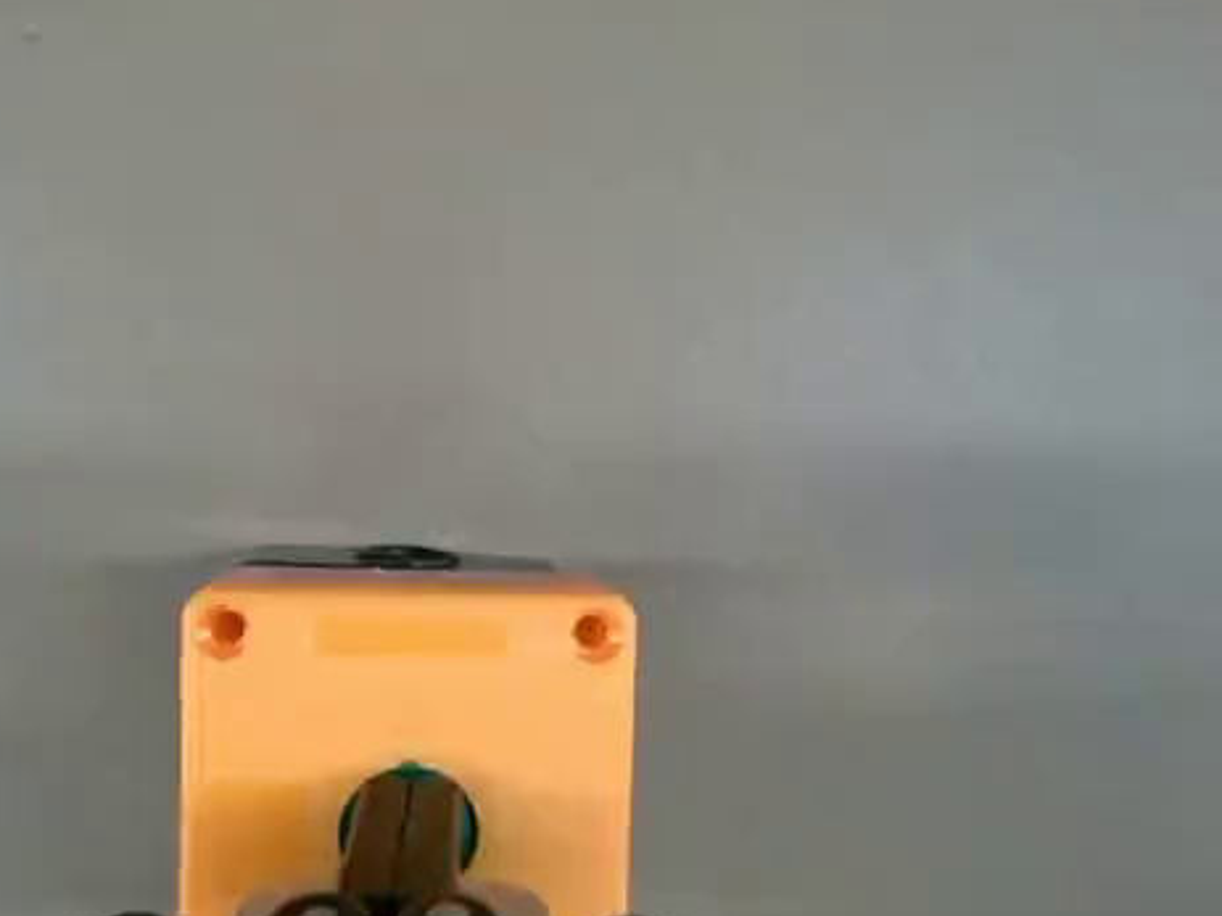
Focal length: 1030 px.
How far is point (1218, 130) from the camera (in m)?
0.238
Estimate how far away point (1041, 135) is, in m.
0.236
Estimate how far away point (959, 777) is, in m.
0.244
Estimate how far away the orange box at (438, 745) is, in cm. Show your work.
Real size ~ 7.3 cm
Opposite edges: (183, 745), (632, 745)
Size in the image = 632 - 183 = 449 px
Depth = focal length * real size / size in the image = 1030 * 7.3 / 449 = 16.7 cm
